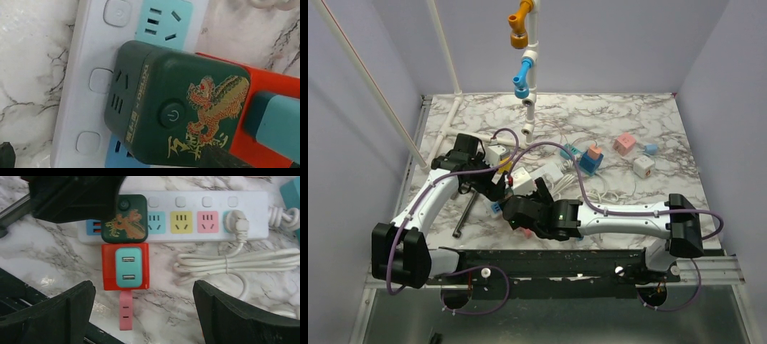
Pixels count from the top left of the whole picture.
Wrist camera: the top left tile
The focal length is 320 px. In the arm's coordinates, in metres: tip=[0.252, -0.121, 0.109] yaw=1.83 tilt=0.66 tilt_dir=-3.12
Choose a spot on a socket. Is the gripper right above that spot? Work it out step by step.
Socket: pixel (103, 35)
Where the gripper would land: (95, 121)
Error right in the picture ≈ 0.005 m
Error up in the picture ≈ 0.054 m
Picture right, in the arm's axes = (cos(yaw), sin(yaw)) = (cos(1.83), sin(1.83)) = (-0.256, 0.967)
Picture up, in the arm's axes = (-sin(yaw), cos(yaw)) = (-0.967, -0.256)
Move = error right × picture right + error up × picture up = 0.005 × (-0.256, 0.967) + 0.054 × (-0.967, -0.256) = (-0.053, -0.009) m
Goal = tip + move = (0.252, -0.121) + (-0.053, -0.009) = (0.199, -0.130) m
Distance to move = √((-0.053)² + (-0.009)²) = 0.054 m
Lined up (within 0.02 m)? 0.054 ≥ 0.02, so no
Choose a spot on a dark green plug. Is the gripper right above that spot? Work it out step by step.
Dark green plug: pixel (181, 109)
Where the gripper would land: (95, 121)
Error right in the picture ≈ 0.034 m
Error up in the picture ≈ 0.020 m
Picture right, in the arm's axes = (cos(yaw), sin(yaw)) = (cos(1.83), sin(1.83)) = (-0.256, 0.967)
Picture up, in the arm's axes = (-sin(yaw), cos(yaw)) = (-0.967, -0.256)
Move = error right × picture right + error up × picture up = 0.034 × (-0.256, 0.967) + 0.020 × (-0.967, -0.256) = (-0.028, 0.028) m
Goal = tip + move = (0.252, -0.121) + (-0.028, 0.028) = (0.224, -0.093) m
Distance to move = √((-0.028)² + 0.028²) = 0.040 m
Lined up (within 0.02 m)? 0.040 ≥ 0.02, so no
